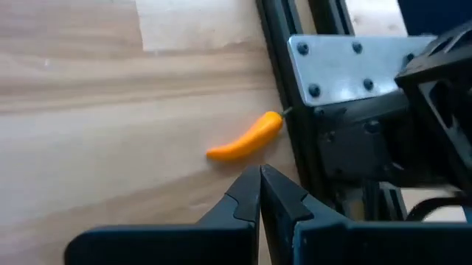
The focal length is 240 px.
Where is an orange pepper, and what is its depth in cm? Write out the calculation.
Pixel: (245, 138)
Edge pixels: (216, 161), (283, 118)
Apparent span = √((283 - 216)² + (161 - 118)²) = 80 px
Physical span ≈ 5.6 cm
Depth = focal length × physical span / apparent span = 240 × 5.6 / 80 = 16.8 cm
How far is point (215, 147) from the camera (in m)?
0.160
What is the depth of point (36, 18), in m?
0.132
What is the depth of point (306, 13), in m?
0.199
